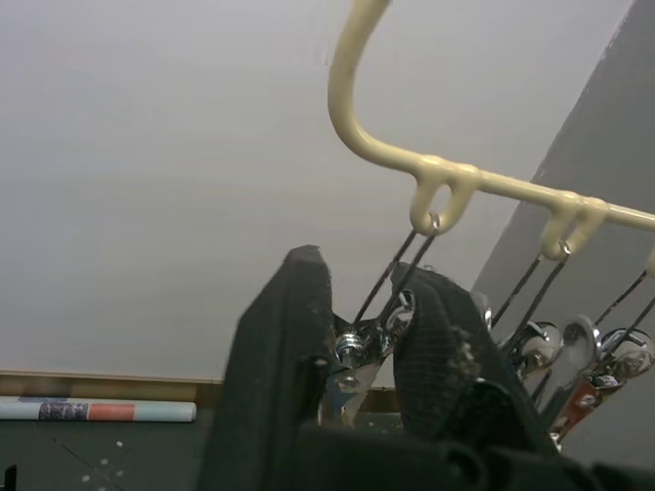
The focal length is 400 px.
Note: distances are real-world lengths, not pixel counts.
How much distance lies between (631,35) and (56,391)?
49.20 inches

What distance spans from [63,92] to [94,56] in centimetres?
6.8

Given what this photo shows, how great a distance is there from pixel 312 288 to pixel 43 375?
3.010 feet

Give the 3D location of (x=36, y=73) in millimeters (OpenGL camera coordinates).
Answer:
(-393, 233, -537)

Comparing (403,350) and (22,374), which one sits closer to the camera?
(403,350)

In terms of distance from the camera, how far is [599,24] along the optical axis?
68.6cm

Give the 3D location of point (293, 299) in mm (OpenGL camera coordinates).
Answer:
(-6, -10, -74)

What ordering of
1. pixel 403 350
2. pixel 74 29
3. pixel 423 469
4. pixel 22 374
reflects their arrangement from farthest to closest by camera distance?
pixel 22 374, pixel 74 29, pixel 403 350, pixel 423 469

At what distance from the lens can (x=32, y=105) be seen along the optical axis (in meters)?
0.55

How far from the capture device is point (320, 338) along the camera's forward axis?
67 millimetres

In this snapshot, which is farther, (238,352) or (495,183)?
(495,183)

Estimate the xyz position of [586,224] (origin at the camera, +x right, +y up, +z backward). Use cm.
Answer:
(8.3, 0.7, -12.6)

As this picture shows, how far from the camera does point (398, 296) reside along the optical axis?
0.10 meters

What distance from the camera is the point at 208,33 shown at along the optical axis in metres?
0.57

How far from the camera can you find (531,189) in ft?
0.41

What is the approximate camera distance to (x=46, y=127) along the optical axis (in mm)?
569

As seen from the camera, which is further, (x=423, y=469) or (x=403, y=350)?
(x=403, y=350)

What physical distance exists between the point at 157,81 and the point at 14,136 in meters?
0.21

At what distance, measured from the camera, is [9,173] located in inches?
22.86

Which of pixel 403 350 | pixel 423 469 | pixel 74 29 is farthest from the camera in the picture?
pixel 74 29

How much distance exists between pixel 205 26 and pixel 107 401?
2.508 feet

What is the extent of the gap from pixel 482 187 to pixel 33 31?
63.9 cm

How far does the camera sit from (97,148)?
60.3 centimetres
